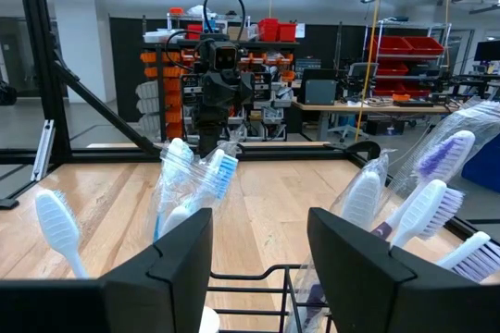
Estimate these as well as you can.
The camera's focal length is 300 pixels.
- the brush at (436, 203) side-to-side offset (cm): 9 to the right
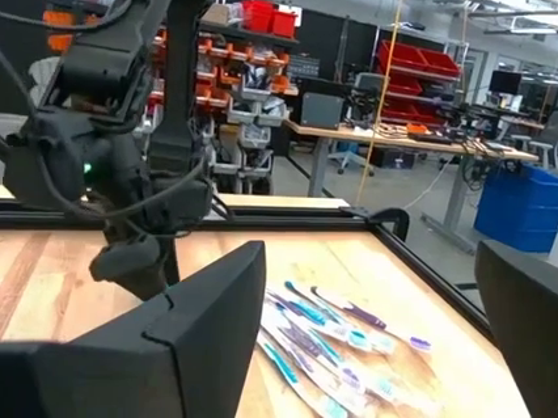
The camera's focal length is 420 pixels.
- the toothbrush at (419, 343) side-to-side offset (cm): 10 to the right
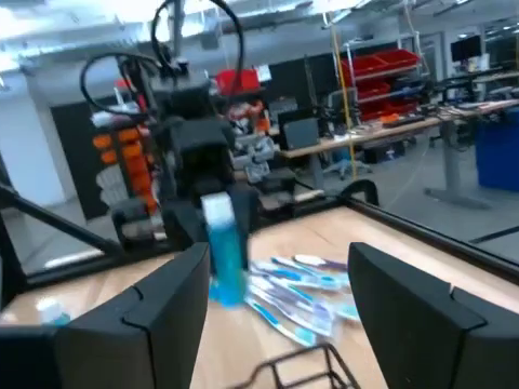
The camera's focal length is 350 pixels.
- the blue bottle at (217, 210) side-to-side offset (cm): 3 to the left
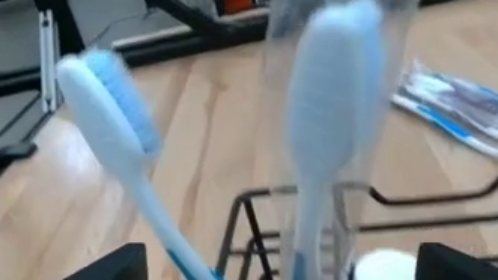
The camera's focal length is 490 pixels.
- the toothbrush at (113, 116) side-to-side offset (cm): 4 to the left
